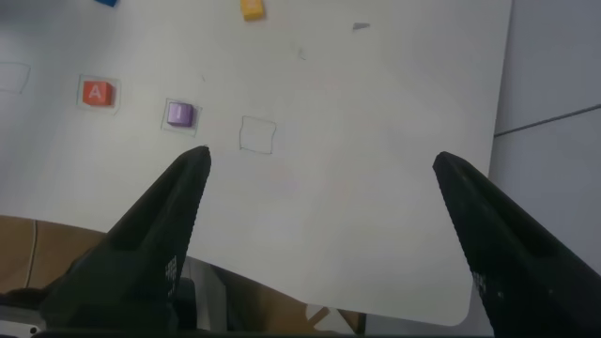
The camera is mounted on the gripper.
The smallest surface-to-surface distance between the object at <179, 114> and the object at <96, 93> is 0.079 m.
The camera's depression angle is 82 degrees.
